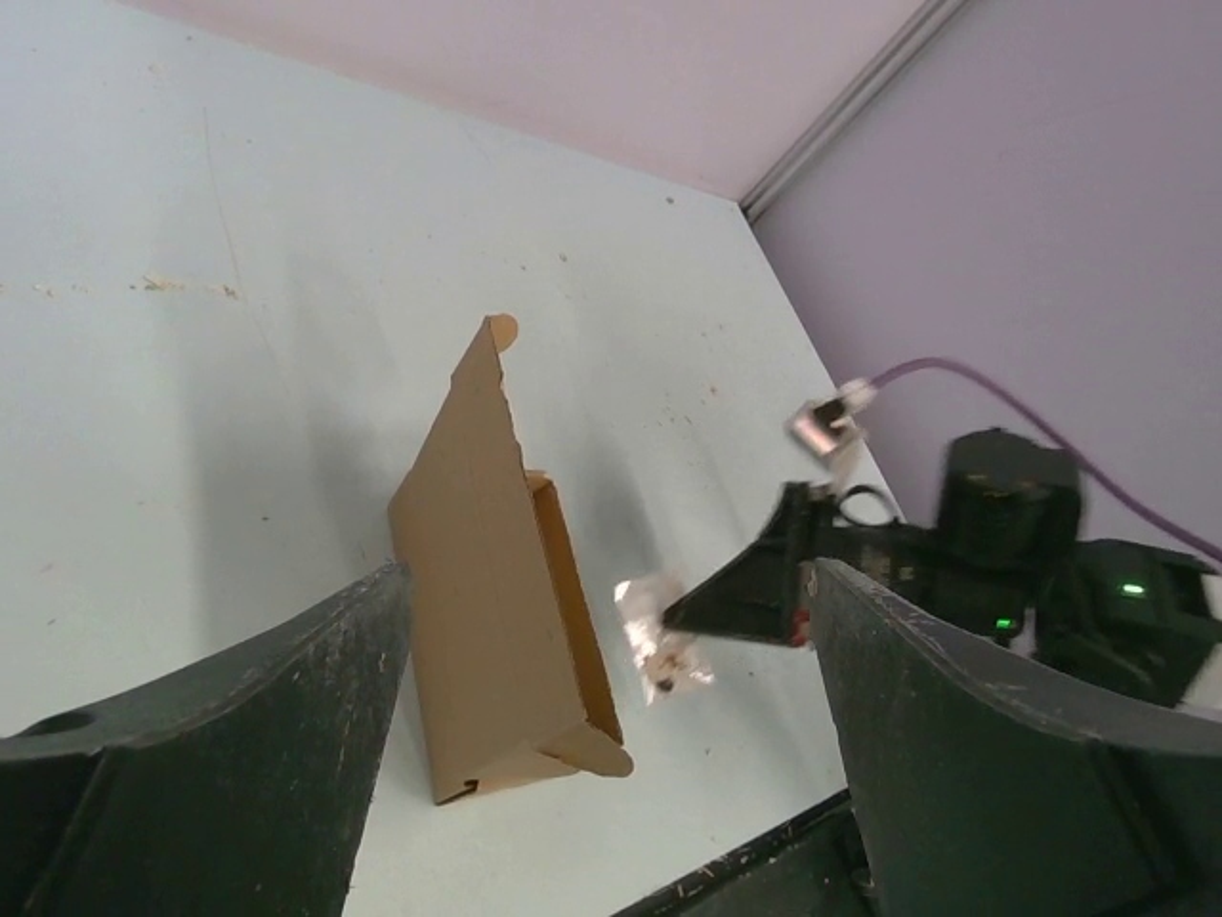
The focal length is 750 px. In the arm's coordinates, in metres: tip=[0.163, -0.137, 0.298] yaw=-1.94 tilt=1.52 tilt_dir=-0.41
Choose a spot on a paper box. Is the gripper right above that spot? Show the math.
Paper box: pixel (506, 660)
Where the gripper would land: (260, 811)
Gap right in the image ≈ 0.061 m
Gap up in the image ≈ 0.046 m
Image right, in the arm's axes = (cos(yaw), sin(yaw)) = (cos(-1.94), sin(-1.94)) = (-0.361, -0.933)
Image up, in the arm's axes = (-sin(yaw), cos(yaw)) = (0.933, -0.361)
Move = gap right · image right + gap up · image up = 0.061 · (-0.361, -0.933) + 0.046 · (0.933, -0.361) = (0.021, -0.074) m
Goal = tip + move = (0.163, -0.137) + (0.021, -0.074) = (0.184, -0.211) m
Distance to move = √(0.021² + (-0.074)²) = 0.077 m
Lined up (within 0.02 m)? 0.077 ≥ 0.02, so no
